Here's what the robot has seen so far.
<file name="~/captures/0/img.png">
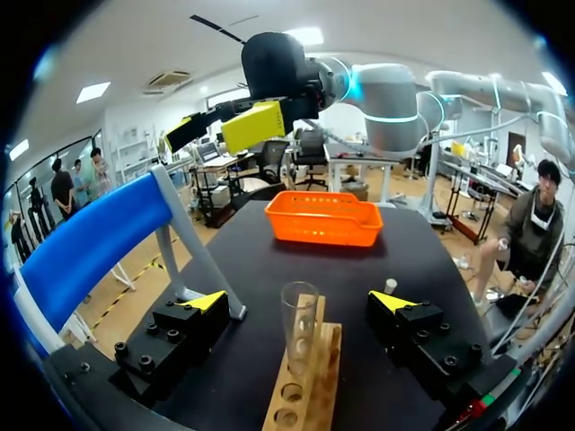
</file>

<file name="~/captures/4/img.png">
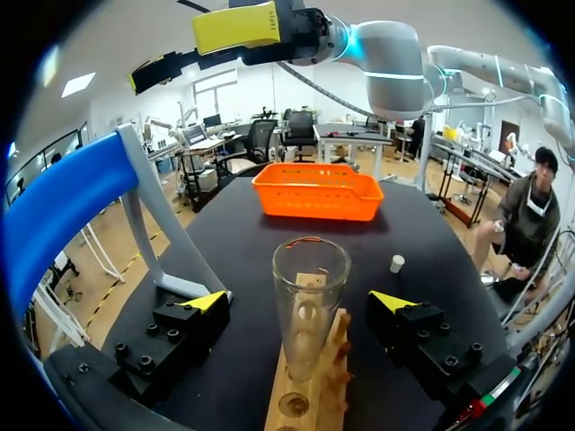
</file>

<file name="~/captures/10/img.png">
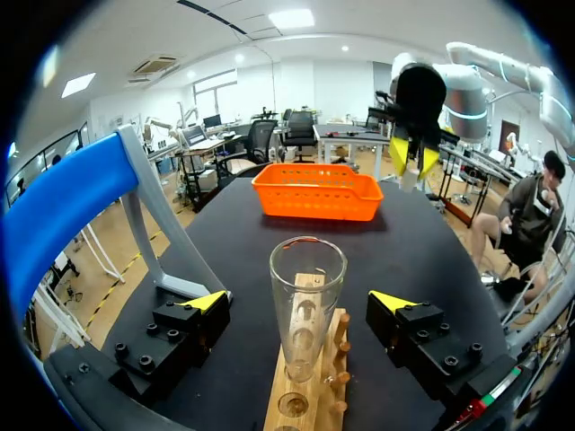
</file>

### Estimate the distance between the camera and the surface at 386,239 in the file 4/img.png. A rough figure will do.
15 inches

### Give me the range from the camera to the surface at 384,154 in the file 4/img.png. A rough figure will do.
156 inches

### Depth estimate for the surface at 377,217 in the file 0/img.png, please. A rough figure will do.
18 inches

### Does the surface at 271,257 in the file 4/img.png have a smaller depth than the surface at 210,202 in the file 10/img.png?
yes

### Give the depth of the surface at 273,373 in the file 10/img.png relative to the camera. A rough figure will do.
7 inches

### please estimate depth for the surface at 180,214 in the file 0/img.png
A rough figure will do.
8 inches

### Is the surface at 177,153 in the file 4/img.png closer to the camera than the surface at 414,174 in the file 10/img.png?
no

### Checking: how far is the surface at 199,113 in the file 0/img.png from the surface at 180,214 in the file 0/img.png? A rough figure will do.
5 inches

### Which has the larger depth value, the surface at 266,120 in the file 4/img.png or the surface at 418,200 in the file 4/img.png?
the surface at 266,120 in the file 4/img.png

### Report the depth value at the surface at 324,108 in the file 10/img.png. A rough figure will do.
169 inches

